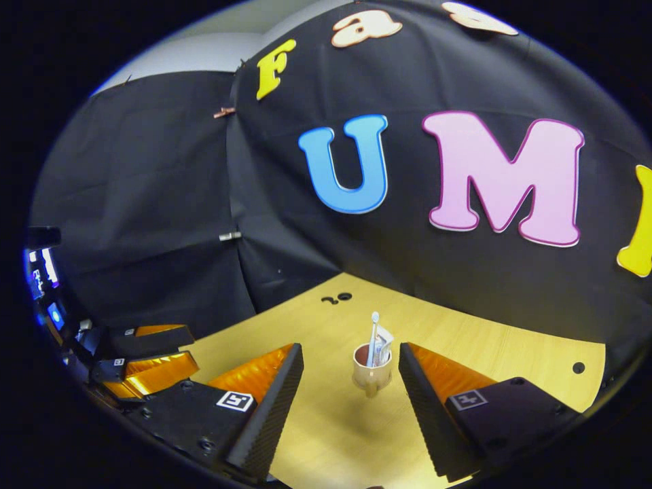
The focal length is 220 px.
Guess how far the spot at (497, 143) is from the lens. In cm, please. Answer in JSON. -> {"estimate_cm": 27.0}
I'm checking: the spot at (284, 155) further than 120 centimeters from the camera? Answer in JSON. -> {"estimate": false}
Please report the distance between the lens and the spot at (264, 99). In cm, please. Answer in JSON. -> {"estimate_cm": 60.7}
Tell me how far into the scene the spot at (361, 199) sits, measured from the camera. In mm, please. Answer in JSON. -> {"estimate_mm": 575}
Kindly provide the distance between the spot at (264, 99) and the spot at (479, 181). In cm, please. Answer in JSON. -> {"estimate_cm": 75.7}
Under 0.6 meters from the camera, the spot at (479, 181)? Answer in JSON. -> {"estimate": true}
